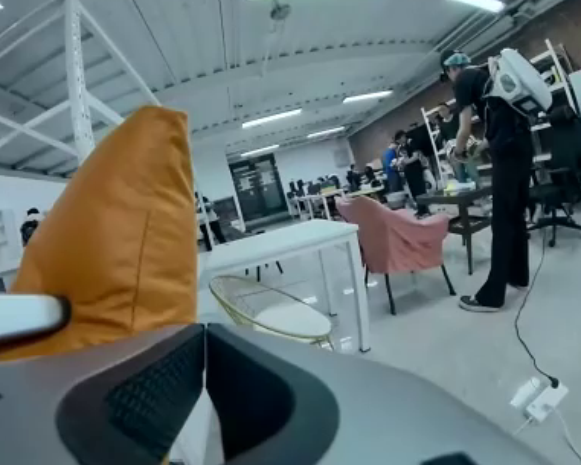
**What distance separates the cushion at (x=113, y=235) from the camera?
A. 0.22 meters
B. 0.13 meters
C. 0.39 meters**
B

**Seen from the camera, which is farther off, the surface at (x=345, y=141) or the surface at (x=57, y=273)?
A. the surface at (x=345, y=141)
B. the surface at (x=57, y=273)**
A

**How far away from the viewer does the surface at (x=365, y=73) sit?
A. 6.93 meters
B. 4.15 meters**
B

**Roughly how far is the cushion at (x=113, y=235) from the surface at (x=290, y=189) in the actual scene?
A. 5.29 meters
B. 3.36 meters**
A

